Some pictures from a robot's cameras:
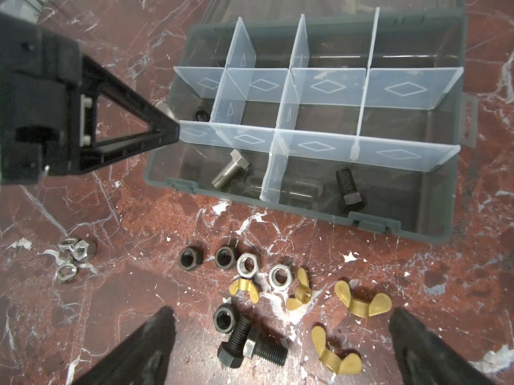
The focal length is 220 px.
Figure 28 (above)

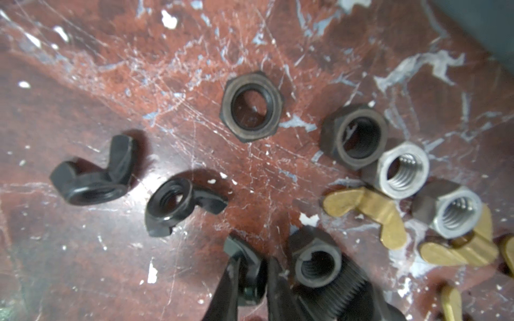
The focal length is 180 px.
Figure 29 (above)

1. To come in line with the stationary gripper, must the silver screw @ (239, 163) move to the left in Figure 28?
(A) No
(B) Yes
A
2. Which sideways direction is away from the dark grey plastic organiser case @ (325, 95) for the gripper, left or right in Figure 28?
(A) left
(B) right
A
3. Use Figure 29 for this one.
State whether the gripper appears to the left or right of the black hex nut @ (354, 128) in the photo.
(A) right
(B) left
B
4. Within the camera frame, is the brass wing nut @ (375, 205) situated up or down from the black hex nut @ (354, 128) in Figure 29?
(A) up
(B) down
B
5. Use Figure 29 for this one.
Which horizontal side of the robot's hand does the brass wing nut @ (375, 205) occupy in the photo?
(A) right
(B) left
A
